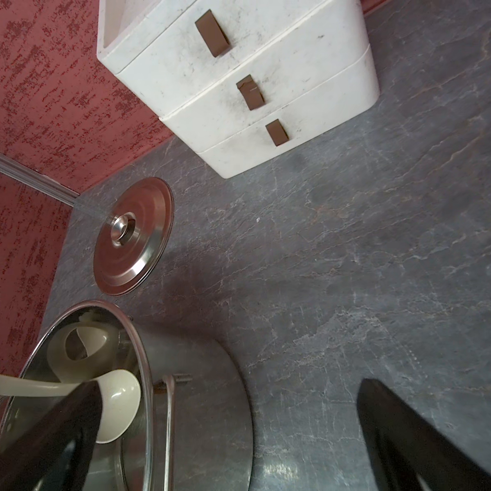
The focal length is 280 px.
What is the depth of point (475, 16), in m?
0.336
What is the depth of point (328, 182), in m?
0.377
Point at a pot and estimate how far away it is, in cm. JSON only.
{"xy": [185, 445], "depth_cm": 23.4}
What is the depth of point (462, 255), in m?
0.267
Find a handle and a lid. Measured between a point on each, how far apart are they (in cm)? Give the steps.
Handle: at (209, 29), depth ≈ 28.6 cm
Lid: at (138, 224), depth ≈ 59.4 cm
Difference in the image plane ≈ 24.2 cm
Depth difference = 59.4 − 28.6 = 30.8 cm
Total distance = √(difference in the image plane² + depth difference²) = √(24.2² + 30.8²) = 39.2 cm
